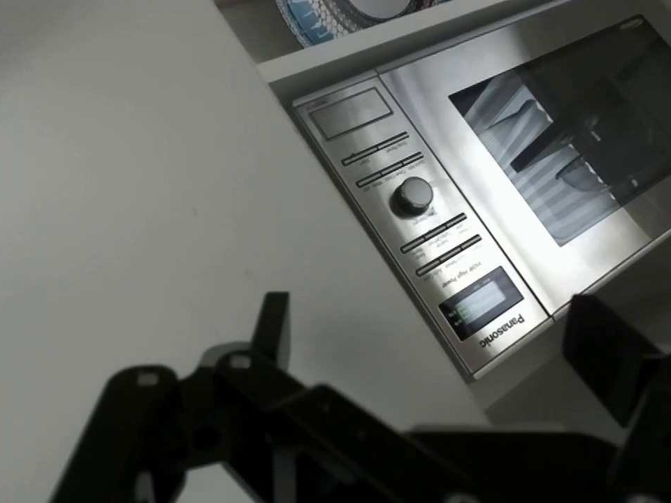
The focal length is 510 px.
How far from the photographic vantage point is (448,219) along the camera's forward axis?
0.418 m

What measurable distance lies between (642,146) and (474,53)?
18.7cm

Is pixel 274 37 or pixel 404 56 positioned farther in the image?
pixel 274 37

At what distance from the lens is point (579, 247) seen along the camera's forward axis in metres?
0.442

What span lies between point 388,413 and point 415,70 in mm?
346

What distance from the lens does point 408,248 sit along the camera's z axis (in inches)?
15.72

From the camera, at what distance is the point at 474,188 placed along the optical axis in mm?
435

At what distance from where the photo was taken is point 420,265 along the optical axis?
1.302 ft

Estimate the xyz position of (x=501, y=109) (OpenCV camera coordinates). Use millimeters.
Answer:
(153, -131, 475)

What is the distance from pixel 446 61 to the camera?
18.80 inches

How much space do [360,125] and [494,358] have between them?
0.214 m

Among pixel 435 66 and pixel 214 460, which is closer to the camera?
pixel 214 460

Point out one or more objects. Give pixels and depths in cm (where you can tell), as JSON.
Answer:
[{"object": "steel microwave", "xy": [414, 195], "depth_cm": 40.2}, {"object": "white panel", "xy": [88, 209]}]

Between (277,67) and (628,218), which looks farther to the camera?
(628,218)

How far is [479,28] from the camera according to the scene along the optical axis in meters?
0.507

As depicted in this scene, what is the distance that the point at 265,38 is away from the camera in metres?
0.894

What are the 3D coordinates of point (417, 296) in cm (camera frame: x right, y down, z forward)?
(6.2, 3.4, 38.8)
